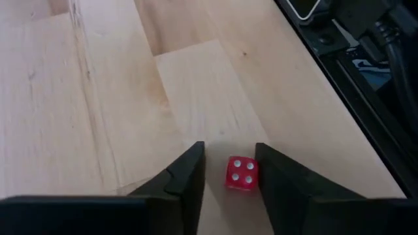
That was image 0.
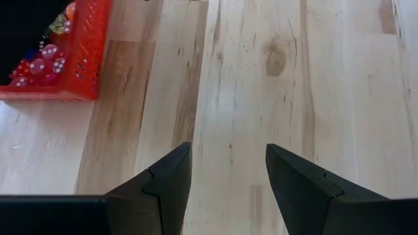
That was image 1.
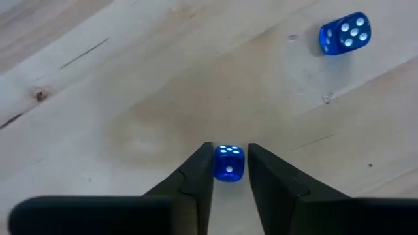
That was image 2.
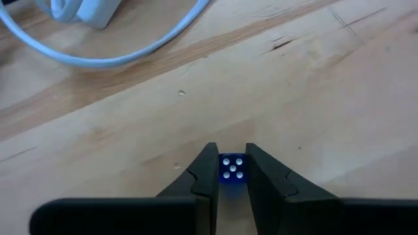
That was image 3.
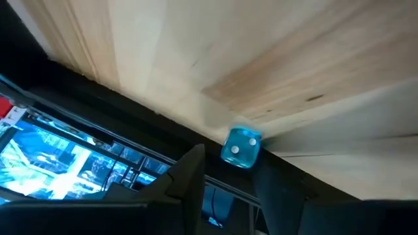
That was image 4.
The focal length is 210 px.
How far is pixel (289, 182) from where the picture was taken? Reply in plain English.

About 6.7 cm.

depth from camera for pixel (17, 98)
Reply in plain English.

Close to 12.3 cm.

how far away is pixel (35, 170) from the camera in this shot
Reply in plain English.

173.2 cm from the camera.

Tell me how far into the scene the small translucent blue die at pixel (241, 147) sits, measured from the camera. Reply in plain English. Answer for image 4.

Estimated at 8.8 cm.

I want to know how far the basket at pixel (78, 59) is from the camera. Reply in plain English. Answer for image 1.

About 15.5 cm.

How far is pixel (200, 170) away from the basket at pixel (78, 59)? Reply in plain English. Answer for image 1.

Approximately 12.4 cm.

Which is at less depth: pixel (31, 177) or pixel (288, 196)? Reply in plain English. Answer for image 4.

Pixel (288, 196) sits closer.

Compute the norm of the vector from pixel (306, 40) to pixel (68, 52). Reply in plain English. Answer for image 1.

Just about 19.6 cm.

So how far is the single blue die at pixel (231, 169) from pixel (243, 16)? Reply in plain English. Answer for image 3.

I get 7.7 cm.

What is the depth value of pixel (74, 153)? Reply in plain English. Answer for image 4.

Roughly 181.7 cm.

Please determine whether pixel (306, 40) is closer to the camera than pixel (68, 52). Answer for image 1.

no

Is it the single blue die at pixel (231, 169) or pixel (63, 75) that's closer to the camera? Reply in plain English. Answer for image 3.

Should be the single blue die at pixel (231, 169).

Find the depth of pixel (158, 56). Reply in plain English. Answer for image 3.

Estimated at 11.0 cm.

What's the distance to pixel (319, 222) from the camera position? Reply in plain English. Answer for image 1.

The depth is 6.3 cm.

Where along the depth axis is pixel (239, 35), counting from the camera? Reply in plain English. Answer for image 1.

Approximately 19.6 cm.

